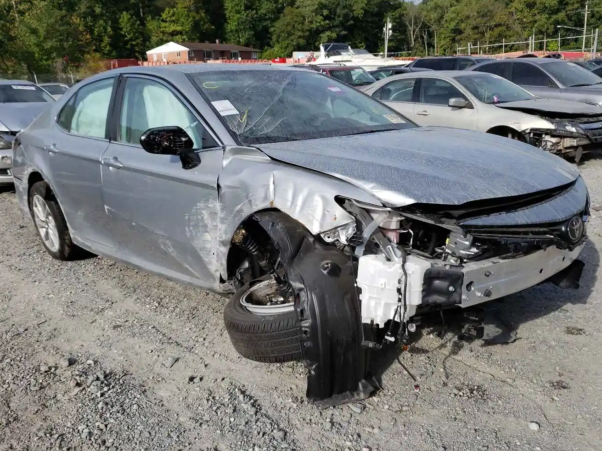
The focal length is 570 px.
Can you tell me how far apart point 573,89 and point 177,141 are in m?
9.89

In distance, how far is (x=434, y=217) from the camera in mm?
2660

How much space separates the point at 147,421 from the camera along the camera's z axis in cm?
290

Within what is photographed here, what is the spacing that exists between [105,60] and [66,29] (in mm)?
17416

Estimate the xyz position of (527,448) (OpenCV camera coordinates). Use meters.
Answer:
(1.03, 1.02, 2.56)

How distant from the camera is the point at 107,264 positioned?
5260 mm

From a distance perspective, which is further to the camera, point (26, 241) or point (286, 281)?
point (26, 241)

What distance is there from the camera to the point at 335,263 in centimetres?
275

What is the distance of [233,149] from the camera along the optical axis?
3281 mm

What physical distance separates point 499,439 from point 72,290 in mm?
3517

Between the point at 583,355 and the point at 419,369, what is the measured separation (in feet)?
3.24

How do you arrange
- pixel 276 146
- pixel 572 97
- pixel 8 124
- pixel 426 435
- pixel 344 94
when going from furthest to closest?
pixel 572 97, pixel 8 124, pixel 344 94, pixel 276 146, pixel 426 435

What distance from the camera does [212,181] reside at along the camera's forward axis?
328 cm

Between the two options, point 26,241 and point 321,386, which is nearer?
point 321,386

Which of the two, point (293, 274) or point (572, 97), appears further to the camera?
point (572, 97)

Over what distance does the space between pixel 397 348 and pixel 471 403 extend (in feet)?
2.20

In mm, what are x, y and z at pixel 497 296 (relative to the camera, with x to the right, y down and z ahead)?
(968, 348, 2798)

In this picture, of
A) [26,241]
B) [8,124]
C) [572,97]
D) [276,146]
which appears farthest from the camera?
[572,97]

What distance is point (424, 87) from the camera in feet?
31.5

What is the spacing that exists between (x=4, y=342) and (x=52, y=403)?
1013 mm

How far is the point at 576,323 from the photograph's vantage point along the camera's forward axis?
3753 millimetres

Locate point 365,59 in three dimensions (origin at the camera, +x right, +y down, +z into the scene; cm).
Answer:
(344, -887, 3081)

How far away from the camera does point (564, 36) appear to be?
6840 centimetres
